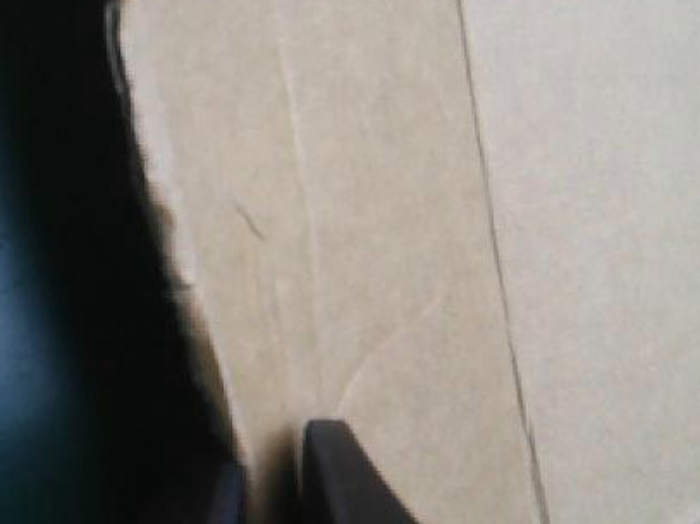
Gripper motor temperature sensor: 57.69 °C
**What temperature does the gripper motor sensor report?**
57.69 °C

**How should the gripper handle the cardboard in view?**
It should grasp the cardboard by its edge with gentle pressure to avoid crushing or creasing it further.

**Can you tell me which is farther away, pixel (444, 421) or pixel (697, 390)? Answer in a sentence.**
That would be pixel (697, 390).

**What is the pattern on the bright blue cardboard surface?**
The cardboard is not bright blue; it is a plain light brown with a few creases.

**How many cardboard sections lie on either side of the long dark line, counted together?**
Two sections

**Looking at this photo, what's the depth of pixel (21, 521)? Answer in a sentence.**
Pixel (21, 521) sits about 105 mm away.

**For this image, determine the depth of the box at (583, 152). Tell me briefly.**
About 203 mm from the camera.

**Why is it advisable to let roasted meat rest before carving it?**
Resting allows the juices to redistribute, so that the meat loses less moisture when it is cut.

